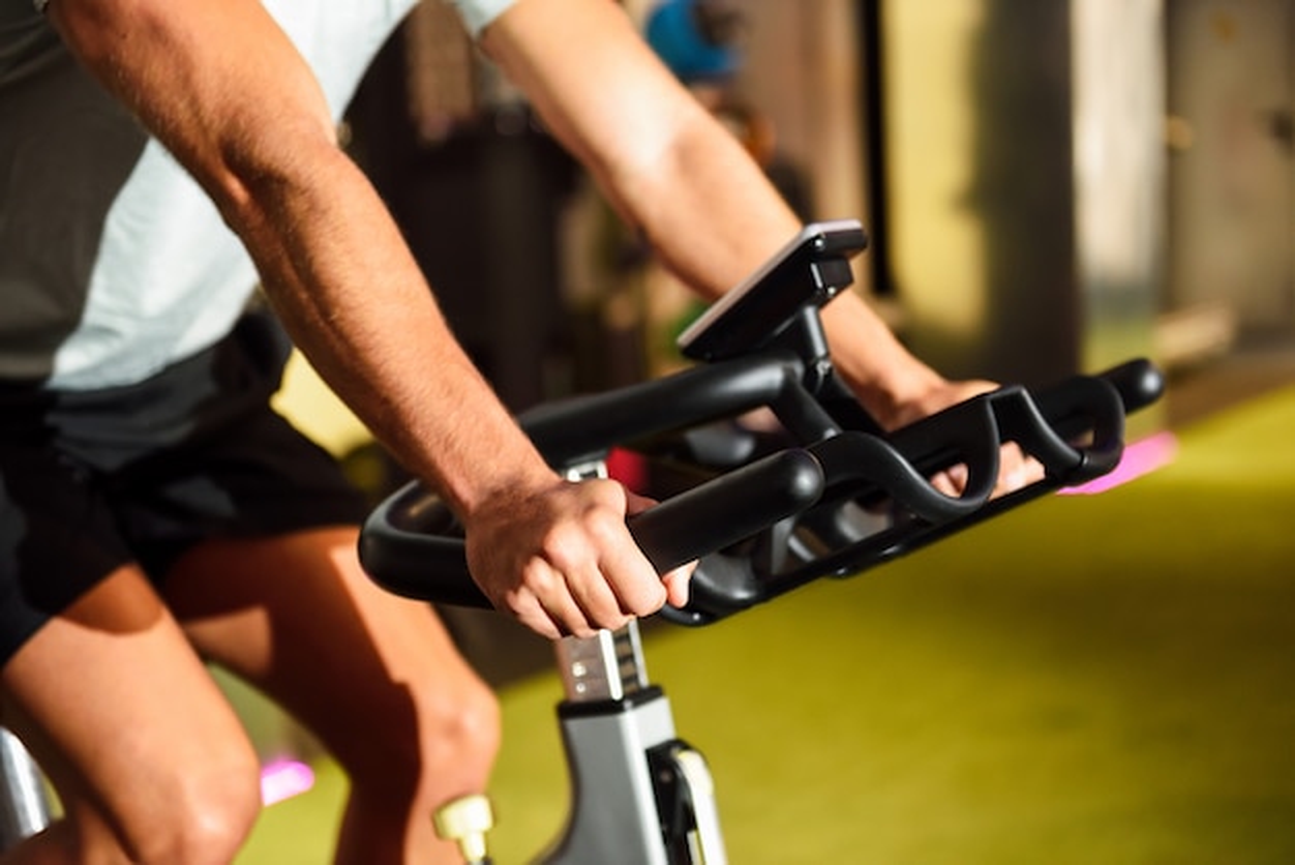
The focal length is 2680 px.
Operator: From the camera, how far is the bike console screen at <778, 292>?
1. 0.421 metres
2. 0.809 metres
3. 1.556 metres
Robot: 3. 1.556 metres
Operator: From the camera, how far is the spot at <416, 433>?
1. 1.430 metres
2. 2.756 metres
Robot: 1. 1.430 metres
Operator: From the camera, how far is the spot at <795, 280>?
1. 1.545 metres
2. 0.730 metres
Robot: 1. 1.545 metres
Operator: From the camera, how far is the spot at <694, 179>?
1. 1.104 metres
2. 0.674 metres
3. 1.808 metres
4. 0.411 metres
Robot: 3. 1.808 metres
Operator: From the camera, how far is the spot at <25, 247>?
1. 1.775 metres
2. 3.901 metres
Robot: 1. 1.775 metres
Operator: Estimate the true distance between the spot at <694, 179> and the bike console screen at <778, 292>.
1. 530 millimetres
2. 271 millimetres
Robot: 2. 271 millimetres
